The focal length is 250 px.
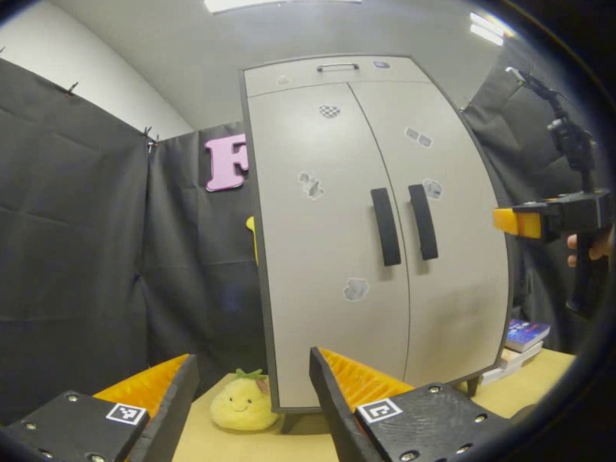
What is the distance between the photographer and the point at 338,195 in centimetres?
45.6

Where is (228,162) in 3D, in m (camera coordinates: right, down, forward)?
(-0.373, -0.385, 1.092)

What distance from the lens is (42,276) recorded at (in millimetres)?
393

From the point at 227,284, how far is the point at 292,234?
2.127 ft

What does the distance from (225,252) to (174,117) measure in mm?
2098

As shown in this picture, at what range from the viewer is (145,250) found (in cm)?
92.7

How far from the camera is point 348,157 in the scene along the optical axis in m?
0.468

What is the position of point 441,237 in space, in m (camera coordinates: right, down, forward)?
(0.261, 0.013, 0.424)

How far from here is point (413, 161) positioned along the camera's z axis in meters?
0.456

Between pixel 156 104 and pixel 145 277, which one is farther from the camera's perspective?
pixel 156 104

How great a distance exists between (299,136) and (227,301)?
0.803 meters

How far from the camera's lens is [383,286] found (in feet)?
1.367

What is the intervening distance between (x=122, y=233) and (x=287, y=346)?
86.1 centimetres

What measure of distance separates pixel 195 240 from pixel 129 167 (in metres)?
0.542

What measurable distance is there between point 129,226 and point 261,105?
0.815 metres

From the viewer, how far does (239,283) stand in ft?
3.180

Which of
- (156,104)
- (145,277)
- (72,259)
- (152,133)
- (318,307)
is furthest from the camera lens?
(156,104)

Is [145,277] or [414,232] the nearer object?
[414,232]

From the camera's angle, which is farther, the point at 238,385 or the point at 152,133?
the point at 152,133

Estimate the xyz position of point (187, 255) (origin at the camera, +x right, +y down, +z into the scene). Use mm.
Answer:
(-520, 122, 966)

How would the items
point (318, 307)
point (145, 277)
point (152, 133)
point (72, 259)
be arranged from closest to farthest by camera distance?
point (318, 307), point (72, 259), point (145, 277), point (152, 133)

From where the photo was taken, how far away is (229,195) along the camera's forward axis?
1.051 m

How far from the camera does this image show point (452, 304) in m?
0.392
